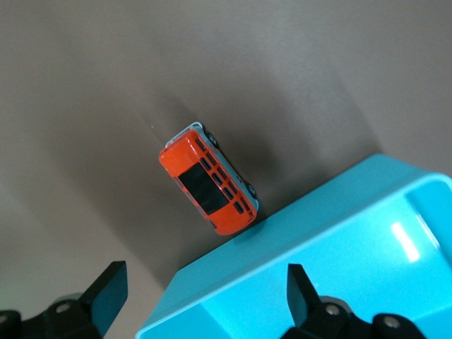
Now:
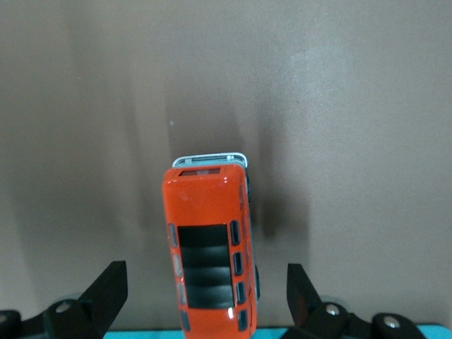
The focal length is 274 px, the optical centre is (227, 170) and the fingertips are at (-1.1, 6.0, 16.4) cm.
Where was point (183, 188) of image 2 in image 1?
[168, 155]
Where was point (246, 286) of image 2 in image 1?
[231, 189]
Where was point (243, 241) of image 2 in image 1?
[214, 166]
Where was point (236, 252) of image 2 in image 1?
[212, 173]
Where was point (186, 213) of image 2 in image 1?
[177, 167]
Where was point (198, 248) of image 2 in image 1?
[193, 181]
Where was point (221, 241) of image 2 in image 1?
[201, 171]
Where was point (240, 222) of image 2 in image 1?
[206, 157]
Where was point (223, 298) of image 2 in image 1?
[220, 200]
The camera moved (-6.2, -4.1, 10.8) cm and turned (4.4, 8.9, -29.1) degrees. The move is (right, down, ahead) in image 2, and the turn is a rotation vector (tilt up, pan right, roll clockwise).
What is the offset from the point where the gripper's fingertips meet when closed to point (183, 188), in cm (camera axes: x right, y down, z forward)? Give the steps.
In image 1: (168, 155)
Lens distortion: small
Without the rotation = (168, 155) rotated by (-4.4, -8.9, 29.1) degrees = (134, 136)
Disparity in y = 136 - 188 = -52 px
Pixels from centre = 136 - 170 = -34 px
Depth = (focal length * move down - pixels from centre * move ahead) / disparity = (274 * (-4.1) - (-34) * 10.8) / (-52) = (-1123.4 - (-367.2)) / (-52) = -756.2 / (-52) = 14.5 cm
Right of the camera = (x - centre x) * depth / focal length = (183 - 227) * 14.5 / 274 = -2.3 cm
Down from the camera = (y - centre y) * depth / focal length = (188 - 170) * 14.5 / 274 = 1.0 cm
Offset = (right, down, depth) - fingertips = (-2.3, 1.0, 14.5) - (-1.1, 6.0, 16.4) = (-1.2, -5.0, -1.9) cm
Between the fingers? no
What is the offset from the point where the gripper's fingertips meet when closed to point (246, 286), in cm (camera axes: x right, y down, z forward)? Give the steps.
In image 1: (231, 189)
Lens distortion: small
Without the rotation = (231, 189) rotated by (-4.4, -8.9, 29.1) degrees = (175, 199)
Disparity in y = 199 - 286 = -87 px
Pixels from centre = 199 - 170 = 29 px
Depth = (focal length * move down - pixels from centre * move ahead) / disparity = (274 * (-4.1) - 29 * 10.8) / (-87) = (-1123.4 - 313.2) / (-87) = -1436.6 / (-87) = 16.5 cm
Right of the camera = (x - centre x) * depth / focal length = (246 - 227) * 16.5 / 274 = 1.1 cm
Down from the camera = (y - centre y) * depth / focal length = (286 - 170) * 16.5 / 274 = 7.0 cm
Offset = (right, down, depth) - fingertips = (1.1, 7.0, 16.5) - (-1.1, 6.0, 16.4) = (2.2, 1.0, 0.1) cm
Between the fingers? maybe
